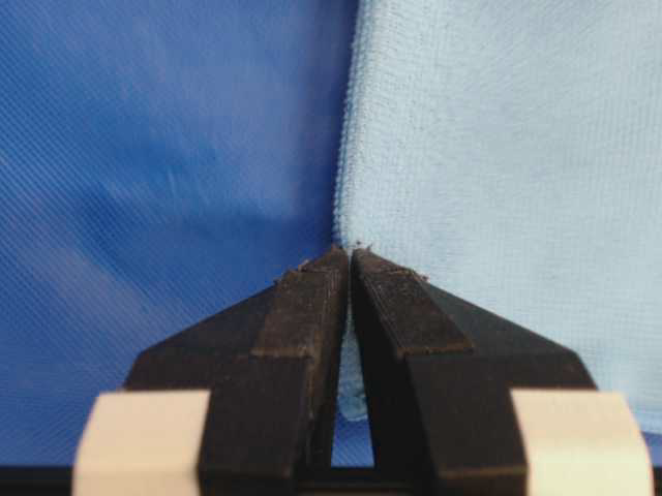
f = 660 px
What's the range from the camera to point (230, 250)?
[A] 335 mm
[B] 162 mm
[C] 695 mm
[B] 162 mm
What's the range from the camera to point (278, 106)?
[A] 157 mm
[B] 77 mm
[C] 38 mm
[A] 157 mm
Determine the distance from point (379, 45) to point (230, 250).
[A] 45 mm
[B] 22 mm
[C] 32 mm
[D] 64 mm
[D] 64 mm
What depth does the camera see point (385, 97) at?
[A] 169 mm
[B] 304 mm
[A] 169 mm
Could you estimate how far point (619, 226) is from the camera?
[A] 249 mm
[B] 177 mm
[B] 177 mm
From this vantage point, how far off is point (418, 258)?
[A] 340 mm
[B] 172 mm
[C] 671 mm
[B] 172 mm
